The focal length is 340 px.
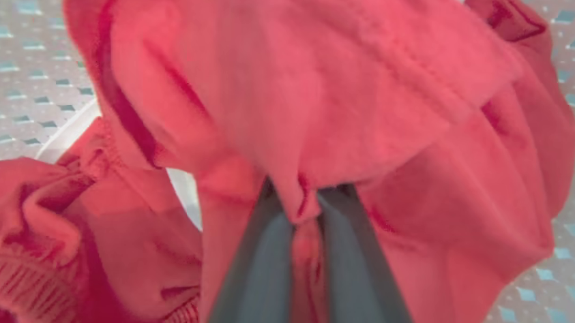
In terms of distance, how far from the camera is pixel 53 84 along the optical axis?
170 mm

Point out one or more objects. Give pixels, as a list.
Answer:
- clothing [290, 58]

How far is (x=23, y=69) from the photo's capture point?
148 millimetres

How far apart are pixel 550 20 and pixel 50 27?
0.674 ft

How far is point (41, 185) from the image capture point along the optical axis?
0.169 metres

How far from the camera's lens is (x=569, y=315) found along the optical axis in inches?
4.67

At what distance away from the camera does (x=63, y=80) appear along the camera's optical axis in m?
0.172

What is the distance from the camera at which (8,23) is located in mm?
123

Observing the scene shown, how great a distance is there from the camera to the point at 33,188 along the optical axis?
0.165 m

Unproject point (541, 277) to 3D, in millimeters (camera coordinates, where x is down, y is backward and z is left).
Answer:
(49, -134, -106)

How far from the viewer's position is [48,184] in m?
0.167

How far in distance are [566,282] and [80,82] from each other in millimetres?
245

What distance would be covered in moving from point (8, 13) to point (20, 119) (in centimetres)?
6.9

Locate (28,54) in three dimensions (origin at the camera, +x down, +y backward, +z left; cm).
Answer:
(-4.5, -14.3, 10.9)
